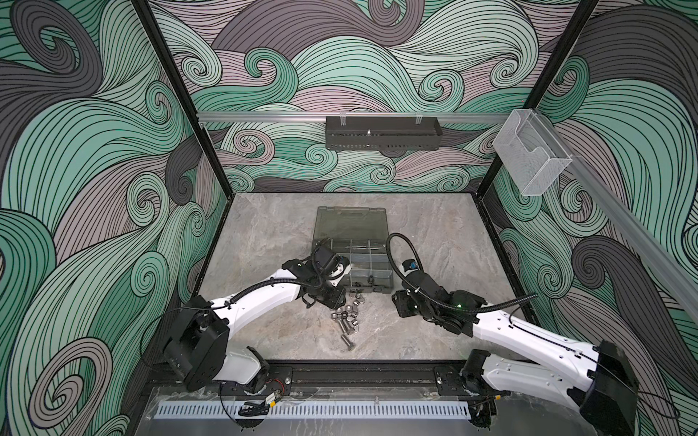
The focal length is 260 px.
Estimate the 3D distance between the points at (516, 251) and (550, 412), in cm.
52.2
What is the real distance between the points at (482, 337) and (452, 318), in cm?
6.3
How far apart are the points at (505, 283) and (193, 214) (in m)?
1.179
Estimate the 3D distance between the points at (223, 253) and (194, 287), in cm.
15.8
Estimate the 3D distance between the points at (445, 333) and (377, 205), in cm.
57.9
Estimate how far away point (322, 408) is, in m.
0.714
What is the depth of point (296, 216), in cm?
115.1
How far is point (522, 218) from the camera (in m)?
1.001
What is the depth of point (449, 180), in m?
1.235
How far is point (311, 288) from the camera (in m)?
0.608
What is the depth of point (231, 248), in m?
1.047
